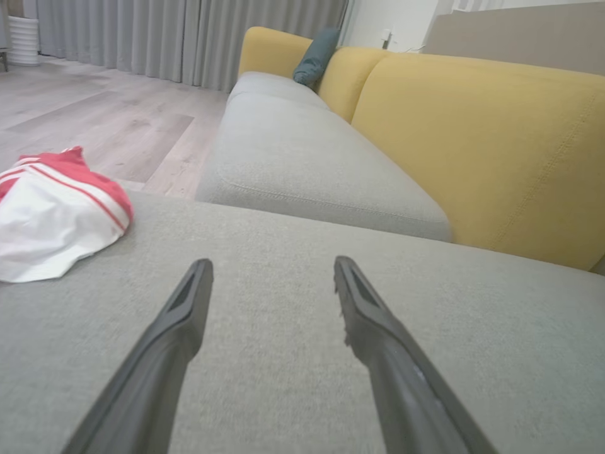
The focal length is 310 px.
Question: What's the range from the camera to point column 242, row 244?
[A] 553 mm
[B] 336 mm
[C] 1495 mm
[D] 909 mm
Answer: [B]

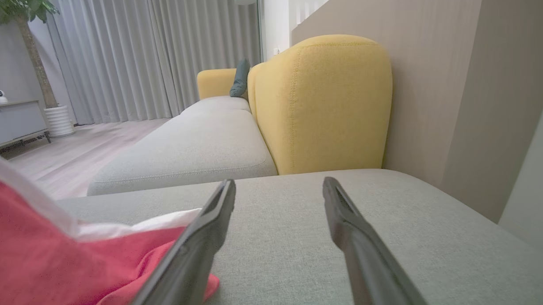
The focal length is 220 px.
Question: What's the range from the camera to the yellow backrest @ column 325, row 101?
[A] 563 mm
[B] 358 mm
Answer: [A]

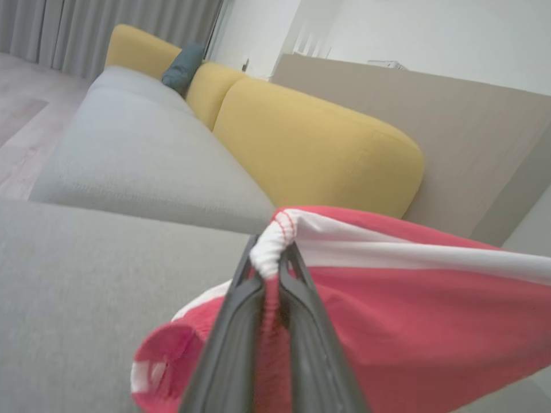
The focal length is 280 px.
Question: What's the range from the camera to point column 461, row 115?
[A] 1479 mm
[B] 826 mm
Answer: [B]

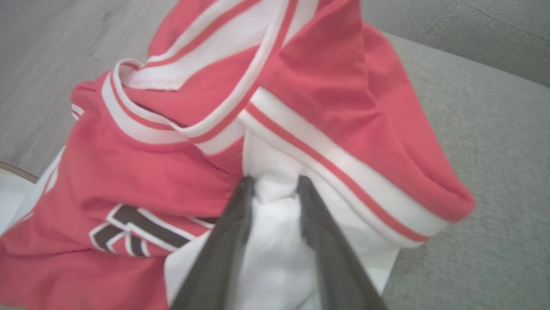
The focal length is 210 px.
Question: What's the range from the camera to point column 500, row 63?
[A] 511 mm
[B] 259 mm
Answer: [B]

